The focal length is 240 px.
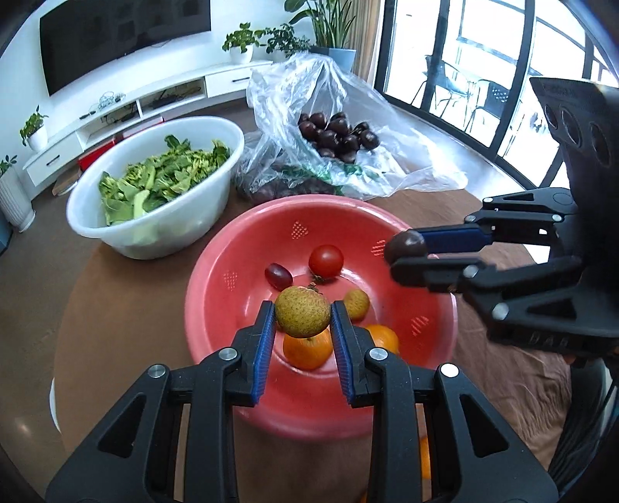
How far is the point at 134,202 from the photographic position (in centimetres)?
21.2

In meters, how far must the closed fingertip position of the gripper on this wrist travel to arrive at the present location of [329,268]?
0.084

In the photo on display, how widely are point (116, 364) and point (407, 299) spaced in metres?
0.276

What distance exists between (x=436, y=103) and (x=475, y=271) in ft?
8.296

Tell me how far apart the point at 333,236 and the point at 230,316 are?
11.8 centimetres

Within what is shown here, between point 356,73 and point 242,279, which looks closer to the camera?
point 242,279

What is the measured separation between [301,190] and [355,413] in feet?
0.719

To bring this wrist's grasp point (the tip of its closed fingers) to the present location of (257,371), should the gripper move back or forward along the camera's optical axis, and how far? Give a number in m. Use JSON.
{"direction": "back", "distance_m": 0.059}

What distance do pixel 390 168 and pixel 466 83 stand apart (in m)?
2.271

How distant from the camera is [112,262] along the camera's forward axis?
226 millimetres

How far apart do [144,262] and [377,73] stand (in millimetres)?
2721

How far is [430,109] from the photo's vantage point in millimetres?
1847

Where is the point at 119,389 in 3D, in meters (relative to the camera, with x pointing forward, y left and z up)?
(0.140, 0.167, -0.129)

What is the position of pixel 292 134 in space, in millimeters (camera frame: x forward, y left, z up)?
(238, 11, 123)

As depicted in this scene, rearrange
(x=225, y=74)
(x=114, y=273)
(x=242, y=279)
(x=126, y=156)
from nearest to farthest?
(x=242, y=279) < (x=114, y=273) < (x=126, y=156) < (x=225, y=74)

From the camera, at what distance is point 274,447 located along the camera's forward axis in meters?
0.131

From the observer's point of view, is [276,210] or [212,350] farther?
[276,210]

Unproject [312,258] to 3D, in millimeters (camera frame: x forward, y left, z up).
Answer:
(214, -9, -9)

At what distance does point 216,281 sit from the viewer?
16.8 centimetres

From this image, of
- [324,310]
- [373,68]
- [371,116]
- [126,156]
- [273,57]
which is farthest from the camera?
[373,68]

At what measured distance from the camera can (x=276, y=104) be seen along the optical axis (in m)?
0.232

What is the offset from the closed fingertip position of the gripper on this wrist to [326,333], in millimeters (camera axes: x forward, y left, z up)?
(38, -18, -28)

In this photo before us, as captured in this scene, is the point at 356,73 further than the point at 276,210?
Yes

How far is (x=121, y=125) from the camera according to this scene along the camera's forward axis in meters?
1.156

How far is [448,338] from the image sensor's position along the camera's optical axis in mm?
133

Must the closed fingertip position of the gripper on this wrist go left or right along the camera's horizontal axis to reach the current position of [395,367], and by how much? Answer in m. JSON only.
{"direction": "right", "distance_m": 0.032}

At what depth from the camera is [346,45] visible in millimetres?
1738
